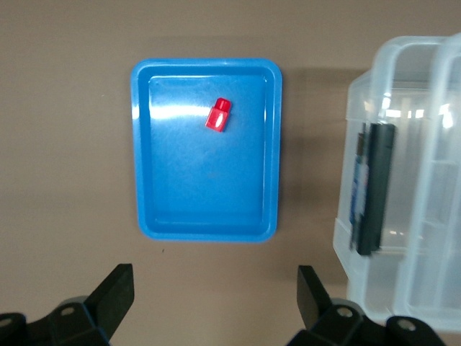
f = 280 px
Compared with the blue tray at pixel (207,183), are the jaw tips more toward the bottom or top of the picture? The jaw tips are closer to the bottom edge than the blue tray at pixel (207,183).
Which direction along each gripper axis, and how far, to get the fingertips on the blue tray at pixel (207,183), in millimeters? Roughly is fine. It needs 40mm to the left, 14mm up and 382mm forward.
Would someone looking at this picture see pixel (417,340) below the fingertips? Yes.
